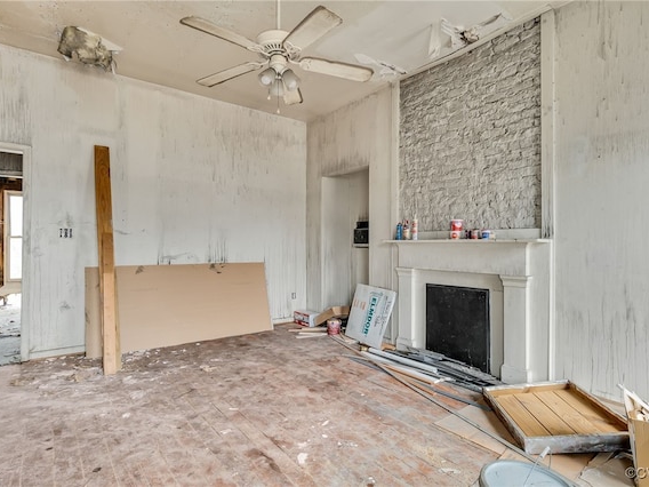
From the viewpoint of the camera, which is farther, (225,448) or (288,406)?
(288,406)

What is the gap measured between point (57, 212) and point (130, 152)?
3.47 ft

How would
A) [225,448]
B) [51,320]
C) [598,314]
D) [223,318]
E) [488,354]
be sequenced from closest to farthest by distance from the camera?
1. [225,448]
2. [598,314]
3. [488,354]
4. [51,320]
5. [223,318]

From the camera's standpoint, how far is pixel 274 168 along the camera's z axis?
5591 mm

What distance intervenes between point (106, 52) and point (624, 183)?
477cm

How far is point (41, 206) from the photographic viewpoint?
3.96 metres

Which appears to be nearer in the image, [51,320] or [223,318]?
[51,320]

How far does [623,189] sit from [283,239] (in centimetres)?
425

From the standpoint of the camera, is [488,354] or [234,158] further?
[234,158]

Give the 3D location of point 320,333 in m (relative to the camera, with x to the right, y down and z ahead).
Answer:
(-0.05, 1.24, 4.93)

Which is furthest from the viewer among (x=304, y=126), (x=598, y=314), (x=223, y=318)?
(x=304, y=126)

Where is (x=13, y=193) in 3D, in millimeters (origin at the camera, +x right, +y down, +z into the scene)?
(-6861, -1096, 7995)

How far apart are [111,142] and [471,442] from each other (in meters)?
4.77

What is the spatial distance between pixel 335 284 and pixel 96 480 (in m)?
4.09

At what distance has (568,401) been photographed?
2560 mm

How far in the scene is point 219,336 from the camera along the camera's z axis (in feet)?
15.4

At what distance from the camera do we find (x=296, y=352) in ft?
13.5

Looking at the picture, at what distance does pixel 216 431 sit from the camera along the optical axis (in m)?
2.40

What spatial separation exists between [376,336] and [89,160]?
3.98 metres

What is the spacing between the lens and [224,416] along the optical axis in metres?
2.60

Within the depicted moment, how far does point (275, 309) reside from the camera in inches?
221

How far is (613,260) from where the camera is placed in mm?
2608

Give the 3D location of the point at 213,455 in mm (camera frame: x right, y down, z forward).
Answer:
(-660, 1260, 2129)
